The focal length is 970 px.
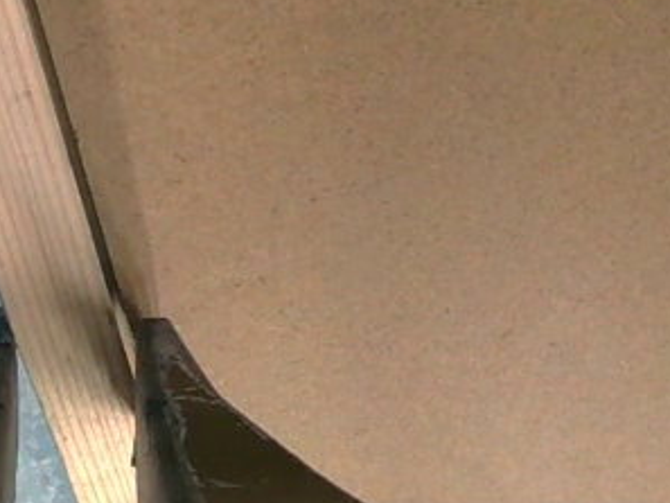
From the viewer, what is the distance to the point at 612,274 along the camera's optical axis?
19.7 cm

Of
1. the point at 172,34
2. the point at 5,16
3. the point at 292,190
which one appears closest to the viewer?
the point at 5,16

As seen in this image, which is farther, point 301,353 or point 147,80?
point 301,353

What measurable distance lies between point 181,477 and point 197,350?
0.266 feet

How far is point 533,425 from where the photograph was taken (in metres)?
0.212

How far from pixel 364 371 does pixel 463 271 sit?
0.082ft

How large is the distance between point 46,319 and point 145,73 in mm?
38

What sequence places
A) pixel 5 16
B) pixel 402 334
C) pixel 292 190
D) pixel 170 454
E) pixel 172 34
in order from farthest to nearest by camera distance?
pixel 402 334
pixel 292 190
pixel 172 34
pixel 5 16
pixel 170 454

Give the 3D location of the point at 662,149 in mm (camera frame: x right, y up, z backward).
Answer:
(54, 18, -185)

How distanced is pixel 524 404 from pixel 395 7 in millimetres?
94

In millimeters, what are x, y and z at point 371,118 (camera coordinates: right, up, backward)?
(5, 21, -155)

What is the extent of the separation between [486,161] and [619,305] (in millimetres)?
50

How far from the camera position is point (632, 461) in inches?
9.15

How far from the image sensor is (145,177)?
0.143 meters

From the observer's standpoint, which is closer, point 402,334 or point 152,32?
point 152,32

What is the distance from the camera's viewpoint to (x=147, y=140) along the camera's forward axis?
140 millimetres

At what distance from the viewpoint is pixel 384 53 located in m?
0.150

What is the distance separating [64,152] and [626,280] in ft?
0.384

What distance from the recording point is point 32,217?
127 mm

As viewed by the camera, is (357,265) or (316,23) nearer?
(316,23)

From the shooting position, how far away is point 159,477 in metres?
0.090

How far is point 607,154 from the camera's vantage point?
0.180 m

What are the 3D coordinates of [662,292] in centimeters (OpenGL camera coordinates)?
(6.0, -0.7, -20.6)
